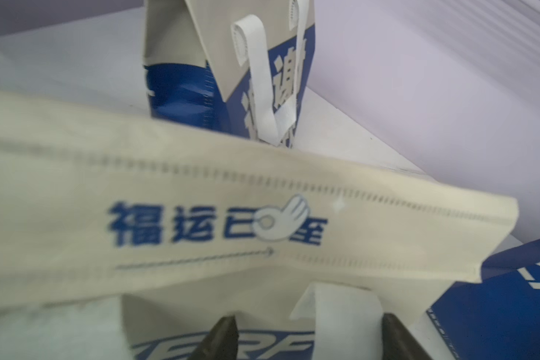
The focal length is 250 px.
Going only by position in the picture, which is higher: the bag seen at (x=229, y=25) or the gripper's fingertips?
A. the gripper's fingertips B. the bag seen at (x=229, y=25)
B
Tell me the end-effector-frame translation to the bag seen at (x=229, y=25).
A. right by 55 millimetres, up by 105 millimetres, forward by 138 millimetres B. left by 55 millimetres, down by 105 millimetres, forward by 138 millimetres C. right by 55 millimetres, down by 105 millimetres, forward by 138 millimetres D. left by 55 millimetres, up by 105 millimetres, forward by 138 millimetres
D
